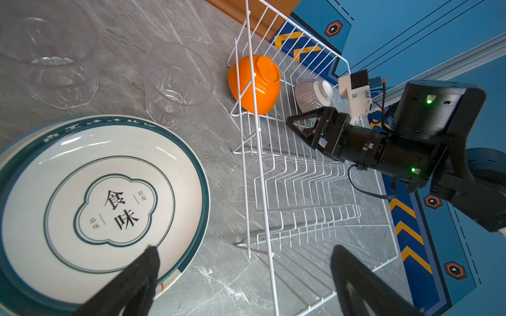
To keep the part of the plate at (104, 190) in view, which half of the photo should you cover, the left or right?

right

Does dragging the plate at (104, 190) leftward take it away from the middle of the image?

yes

